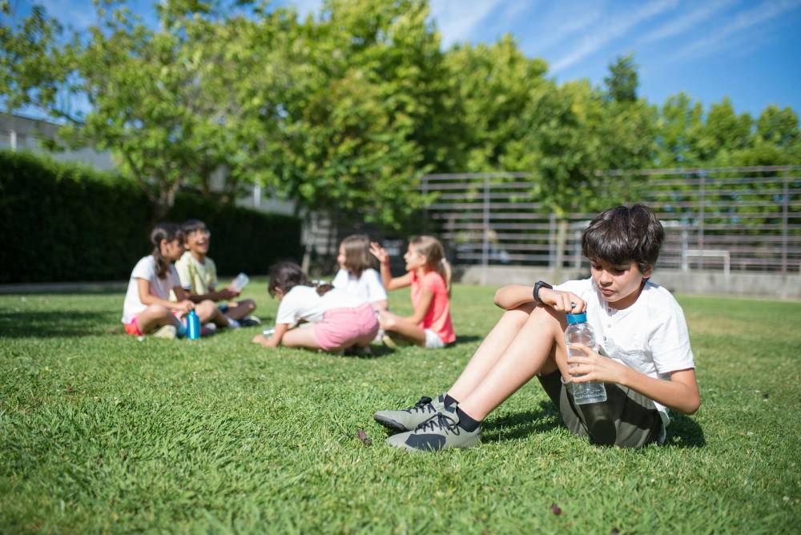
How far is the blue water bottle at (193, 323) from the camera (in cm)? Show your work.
Edge pixels: (192, 309), (193, 340)
Real size: about 30.8 cm
Size in pixels = sqrt((193 - 192)^2 + (340 - 309)^2) = 31 px
Focal length: about 570 px
Distance = focal length * real size / size in pixels = 570 * 30.8 / 31 = 566.3 cm
